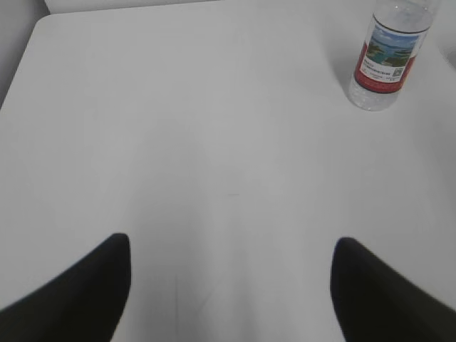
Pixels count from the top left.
[request] Could you work out the full three-part move from my fingertips to the bottle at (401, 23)?
a) right: 175 mm / down: 73 mm / forward: 292 mm
b) left: 175 mm / down: 73 mm / forward: 292 mm
c) left: 175 mm / up: 73 mm / forward: 292 mm
d) right: 175 mm / up: 73 mm / forward: 292 mm
[reply] d) right: 175 mm / up: 73 mm / forward: 292 mm
